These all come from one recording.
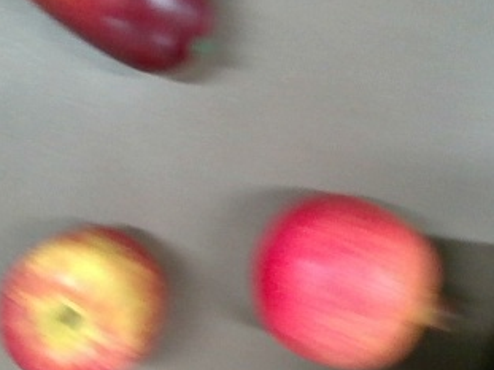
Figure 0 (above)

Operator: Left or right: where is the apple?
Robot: Left
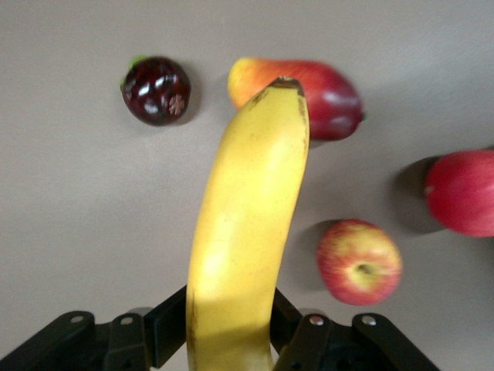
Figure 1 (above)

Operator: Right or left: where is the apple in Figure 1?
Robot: Right
